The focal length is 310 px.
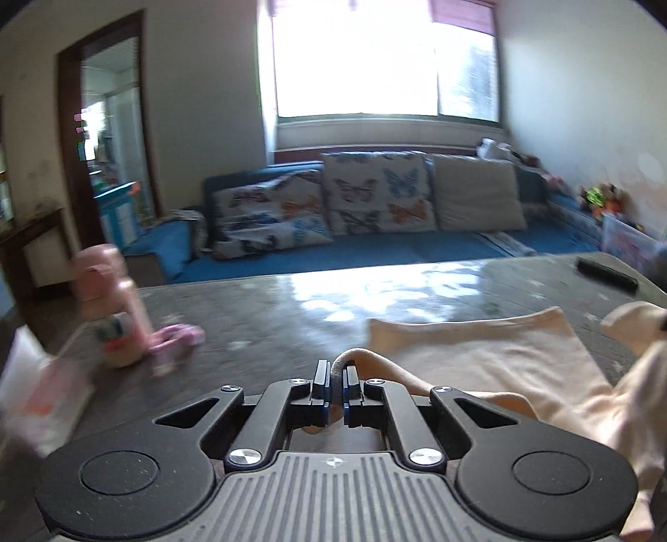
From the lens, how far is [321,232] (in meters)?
1.57

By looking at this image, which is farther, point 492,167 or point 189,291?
point 492,167

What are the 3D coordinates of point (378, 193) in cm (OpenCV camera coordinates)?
(23.1, -54.5, 162.7)

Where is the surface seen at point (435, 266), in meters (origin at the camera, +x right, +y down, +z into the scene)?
(0.177, -0.047, 0.532)

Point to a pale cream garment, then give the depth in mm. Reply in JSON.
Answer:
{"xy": [491, 362], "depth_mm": 313}

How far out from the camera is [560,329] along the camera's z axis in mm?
335

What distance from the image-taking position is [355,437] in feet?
0.82

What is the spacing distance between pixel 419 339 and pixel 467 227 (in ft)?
5.03

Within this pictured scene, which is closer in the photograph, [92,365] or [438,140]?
[92,365]

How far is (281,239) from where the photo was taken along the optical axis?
1496 mm

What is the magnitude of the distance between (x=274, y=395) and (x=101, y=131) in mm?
4254

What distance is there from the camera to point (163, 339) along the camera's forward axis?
1.189 ft

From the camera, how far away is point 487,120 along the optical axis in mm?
2324

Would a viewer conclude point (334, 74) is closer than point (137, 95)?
No

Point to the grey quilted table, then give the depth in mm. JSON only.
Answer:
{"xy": [292, 317], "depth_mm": 417}

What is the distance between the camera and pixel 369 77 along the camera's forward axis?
2148 millimetres

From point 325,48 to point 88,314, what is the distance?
2.69 metres

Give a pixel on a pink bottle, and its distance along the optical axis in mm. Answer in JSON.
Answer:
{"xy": [113, 309], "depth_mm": 292}

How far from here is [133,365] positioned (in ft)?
1.08

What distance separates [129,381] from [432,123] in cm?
270.1
